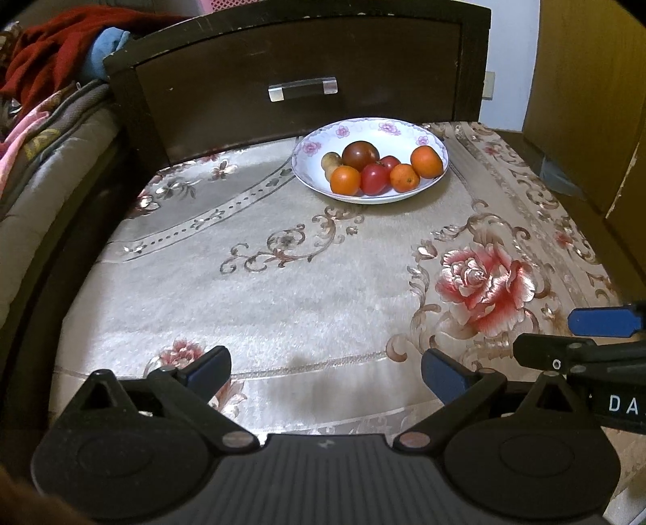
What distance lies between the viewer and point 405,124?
35.3cm

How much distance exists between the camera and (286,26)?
0.272 m

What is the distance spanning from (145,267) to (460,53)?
19.47 inches

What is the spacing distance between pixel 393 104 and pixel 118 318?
44.1 cm

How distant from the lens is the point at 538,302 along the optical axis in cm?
21.6

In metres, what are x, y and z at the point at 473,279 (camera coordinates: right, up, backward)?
(0.131, 0.000, -0.242)

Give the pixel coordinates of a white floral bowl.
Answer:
[432,139]

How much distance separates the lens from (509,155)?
347mm

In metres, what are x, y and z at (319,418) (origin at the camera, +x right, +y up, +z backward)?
(-0.004, -0.095, -0.191)

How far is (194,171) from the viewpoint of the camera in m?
0.390

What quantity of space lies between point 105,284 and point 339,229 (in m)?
0.267

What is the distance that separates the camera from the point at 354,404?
195 millimetres

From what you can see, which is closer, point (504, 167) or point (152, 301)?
point (152, 301)

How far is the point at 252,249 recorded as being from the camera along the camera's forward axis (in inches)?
11.50

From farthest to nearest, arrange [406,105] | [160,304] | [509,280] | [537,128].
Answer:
1. [537,128]
2. [406,105]
3. [160,304]
4. [509,280]

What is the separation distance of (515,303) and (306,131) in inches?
13.87

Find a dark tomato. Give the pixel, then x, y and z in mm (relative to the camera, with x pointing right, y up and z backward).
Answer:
(360,154), at (38, 136, -305)

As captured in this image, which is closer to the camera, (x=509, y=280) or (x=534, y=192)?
(x=509, y=280)

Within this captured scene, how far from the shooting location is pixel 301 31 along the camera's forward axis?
28.0 cm
